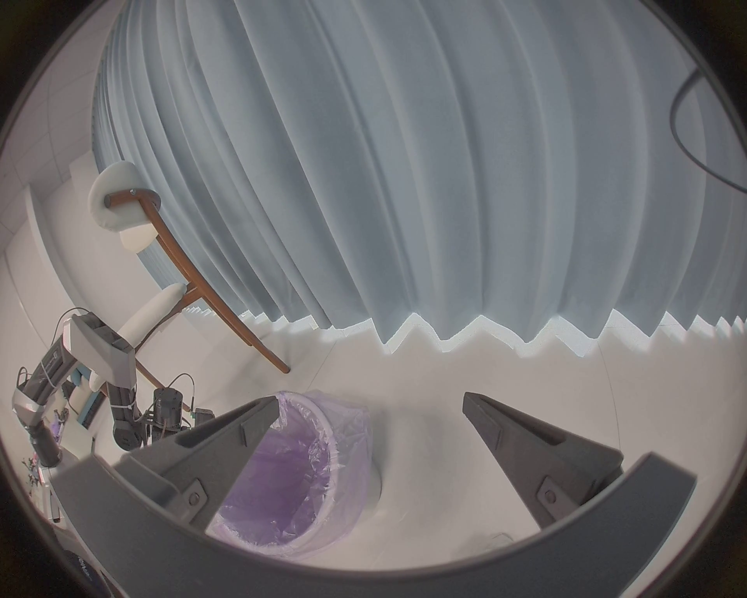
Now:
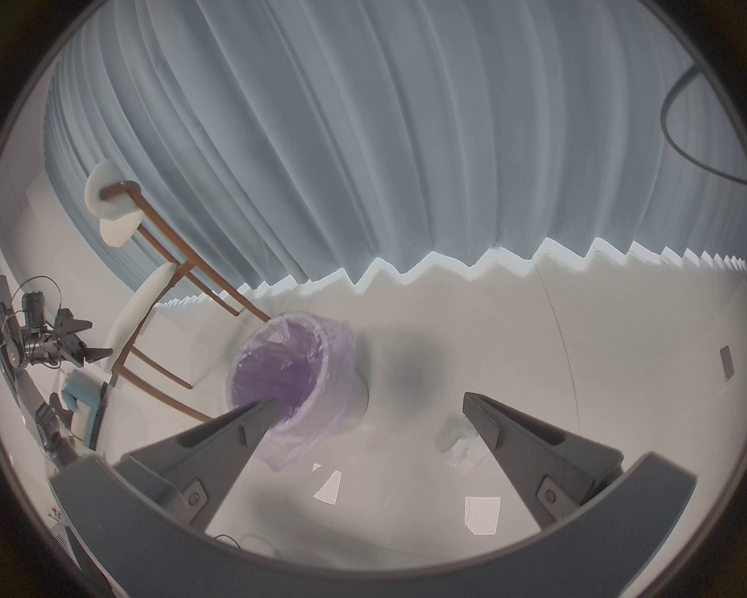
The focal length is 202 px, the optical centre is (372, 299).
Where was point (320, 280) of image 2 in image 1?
[344, 328]
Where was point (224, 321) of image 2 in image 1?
[237, 348]
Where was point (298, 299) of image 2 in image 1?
[318, 344]
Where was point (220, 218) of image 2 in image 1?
[242, 243]
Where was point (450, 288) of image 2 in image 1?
[499, 366]
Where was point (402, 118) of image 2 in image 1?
[467, 149]
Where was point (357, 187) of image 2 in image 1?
[401, 231]
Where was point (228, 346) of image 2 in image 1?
[234, 378]
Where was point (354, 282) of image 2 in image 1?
[383, 340]
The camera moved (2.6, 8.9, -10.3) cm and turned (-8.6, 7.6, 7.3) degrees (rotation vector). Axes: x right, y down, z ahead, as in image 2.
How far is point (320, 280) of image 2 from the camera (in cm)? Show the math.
Same point in image 1: (344, 328)
Lens distortion: small
Corrected for the turn = (344, 328) rotated by (8.6, -7.6, -7.3) degrees = (319, 303)
Shift in y = 303 - 280 = 23 px
Pixels from centre = 303 - 299 = 4 px
Depth = (focal length × move down - pixels from centre × move ahead) / shift = (202 × 8.9 - 4 × (-10.3)) / 23 = (1797.8 - (-41.2)) / 23 = 1839 / 23 = 80.0 cm
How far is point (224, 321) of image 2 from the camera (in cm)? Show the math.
Same point in image 1: (237, 348)
Lens distortion: too large to triangulate
Depth ≈ 90.8 cm
